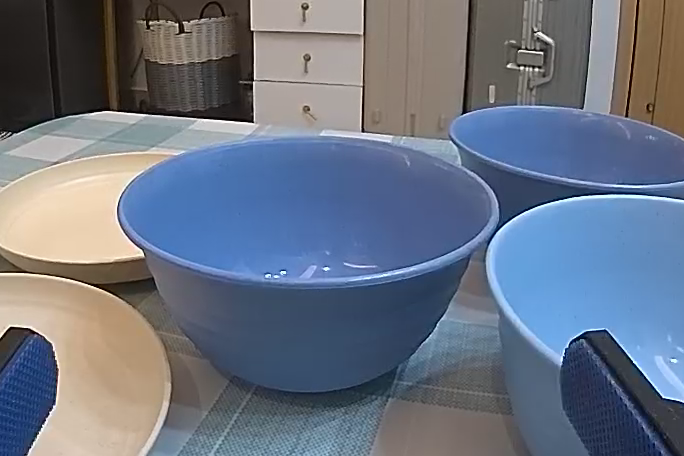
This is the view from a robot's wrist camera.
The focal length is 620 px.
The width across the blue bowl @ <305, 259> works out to 0.13 metres.
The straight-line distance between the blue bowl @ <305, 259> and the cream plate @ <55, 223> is 0.22 metres.
